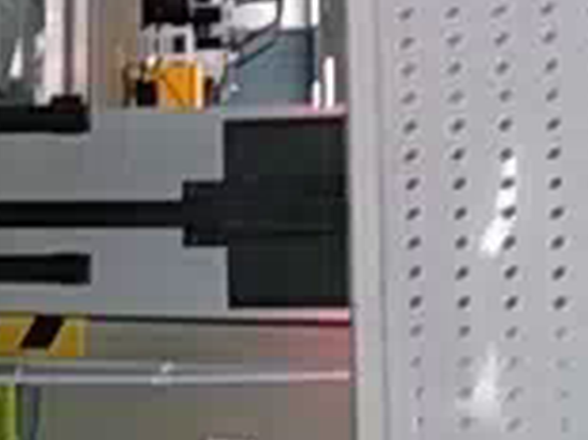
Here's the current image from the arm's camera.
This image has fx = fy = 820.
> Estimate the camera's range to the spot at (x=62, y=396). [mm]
The spot at (x=62, y=396) sits about 2082 mm away.
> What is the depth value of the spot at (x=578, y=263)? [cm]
About 49.2 cm.
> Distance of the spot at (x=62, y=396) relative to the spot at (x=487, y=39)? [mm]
1827 mm
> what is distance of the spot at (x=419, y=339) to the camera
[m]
0.484 m or so.
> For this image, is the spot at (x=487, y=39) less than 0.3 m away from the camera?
No
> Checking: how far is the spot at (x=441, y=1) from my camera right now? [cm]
About 48.4 cm from the camera.
